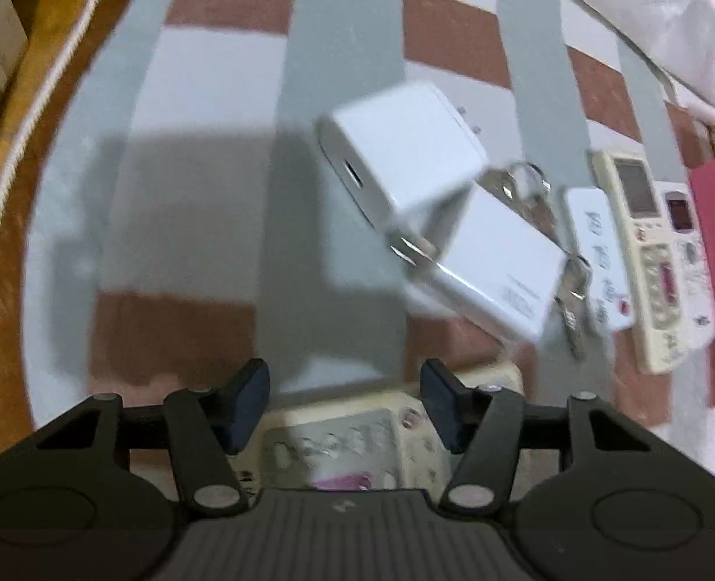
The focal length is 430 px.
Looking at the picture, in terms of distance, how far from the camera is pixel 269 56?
0.616 feet

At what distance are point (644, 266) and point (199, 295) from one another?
0.800 feet

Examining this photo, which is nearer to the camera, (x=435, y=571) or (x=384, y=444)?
(x=435, y=571)

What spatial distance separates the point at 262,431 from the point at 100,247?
0.097 meters

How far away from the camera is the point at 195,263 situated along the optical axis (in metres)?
0.165

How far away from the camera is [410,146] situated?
0.166 meters

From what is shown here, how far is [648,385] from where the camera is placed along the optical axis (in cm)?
23.1

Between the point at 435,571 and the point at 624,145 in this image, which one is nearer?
the point at 435,571

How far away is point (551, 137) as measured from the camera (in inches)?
9.23

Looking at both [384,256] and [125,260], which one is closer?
[125,260]

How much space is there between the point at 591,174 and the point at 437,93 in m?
0.132

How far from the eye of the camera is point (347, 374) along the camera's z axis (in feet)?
0.580

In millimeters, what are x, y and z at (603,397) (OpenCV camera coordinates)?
(143, 63, 217)

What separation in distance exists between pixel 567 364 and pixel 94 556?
224mm

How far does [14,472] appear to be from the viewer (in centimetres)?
5.5

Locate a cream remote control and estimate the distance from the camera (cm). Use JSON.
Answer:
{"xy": [347, 437], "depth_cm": 15.5}

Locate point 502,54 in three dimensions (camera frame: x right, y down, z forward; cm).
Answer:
(9.4, -14.7, 23.4)

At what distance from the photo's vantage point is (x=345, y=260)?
184 millimetres
